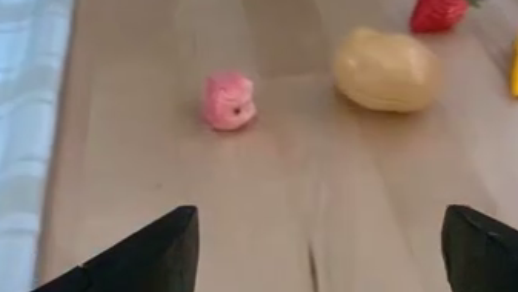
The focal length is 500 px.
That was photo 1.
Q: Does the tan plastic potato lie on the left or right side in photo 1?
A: Right.
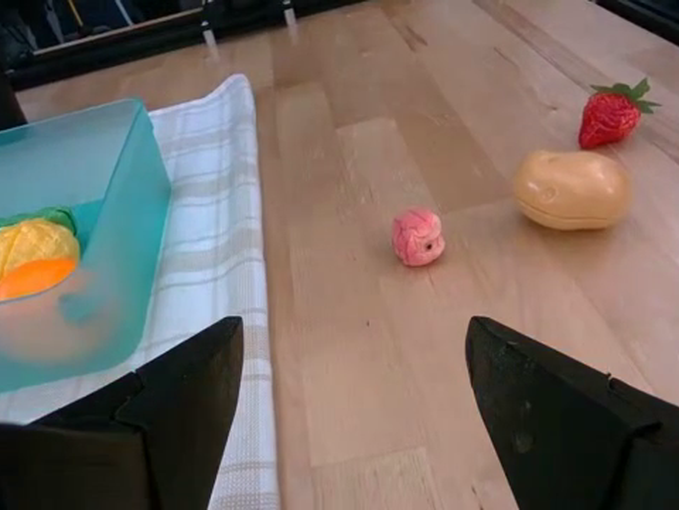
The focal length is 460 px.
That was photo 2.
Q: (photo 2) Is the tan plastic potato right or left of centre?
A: Right.
